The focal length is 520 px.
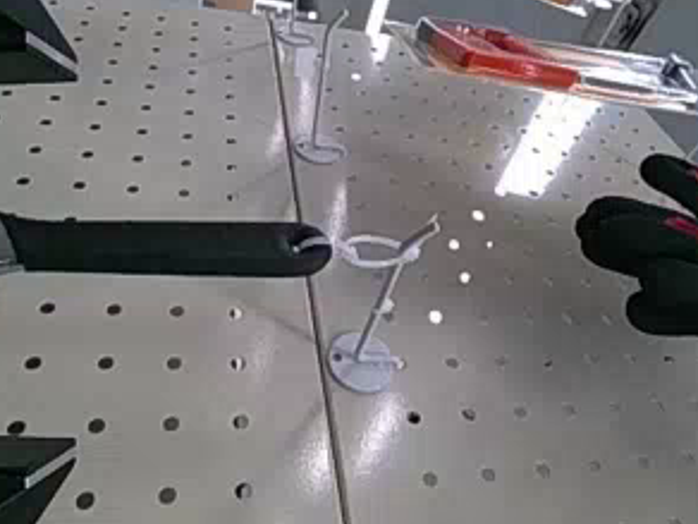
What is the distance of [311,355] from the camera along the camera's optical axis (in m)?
0.252

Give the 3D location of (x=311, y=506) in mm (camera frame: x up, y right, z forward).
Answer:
(-97, -15, 205)

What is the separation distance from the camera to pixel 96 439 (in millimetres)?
199

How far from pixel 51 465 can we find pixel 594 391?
0.265 metres

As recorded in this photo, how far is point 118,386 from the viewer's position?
215 millimetres

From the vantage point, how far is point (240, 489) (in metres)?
0.203

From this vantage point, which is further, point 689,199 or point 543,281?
point 543,281

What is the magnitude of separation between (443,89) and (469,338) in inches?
11.22

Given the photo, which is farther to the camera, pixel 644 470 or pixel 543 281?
pixel 543 281

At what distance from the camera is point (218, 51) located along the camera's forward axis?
43.0 centimetres

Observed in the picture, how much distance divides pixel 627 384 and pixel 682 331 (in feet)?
0.333

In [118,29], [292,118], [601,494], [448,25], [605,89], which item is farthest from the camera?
[118,29]

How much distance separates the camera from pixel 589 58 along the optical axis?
1.232 ft

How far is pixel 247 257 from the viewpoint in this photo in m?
0.166

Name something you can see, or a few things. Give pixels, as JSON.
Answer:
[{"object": "white hook", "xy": [374, 309]}]

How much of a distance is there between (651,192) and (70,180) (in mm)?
452

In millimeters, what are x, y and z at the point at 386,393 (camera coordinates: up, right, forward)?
(-63, 17, 250)

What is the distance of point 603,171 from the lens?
0.461m
